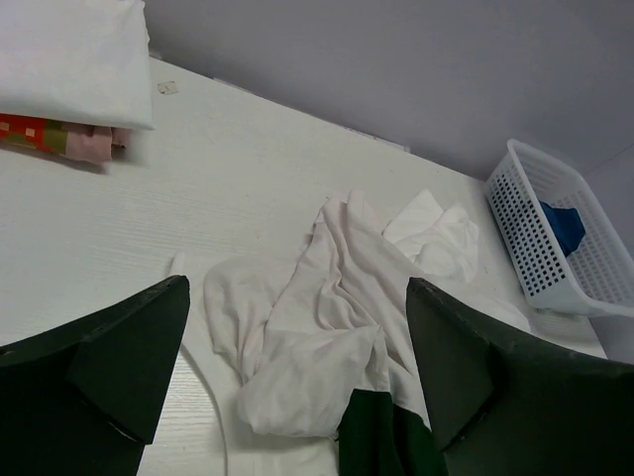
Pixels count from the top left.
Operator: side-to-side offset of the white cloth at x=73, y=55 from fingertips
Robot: 9.4 inches to the left.
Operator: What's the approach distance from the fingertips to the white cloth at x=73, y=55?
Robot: 12.3 inches.
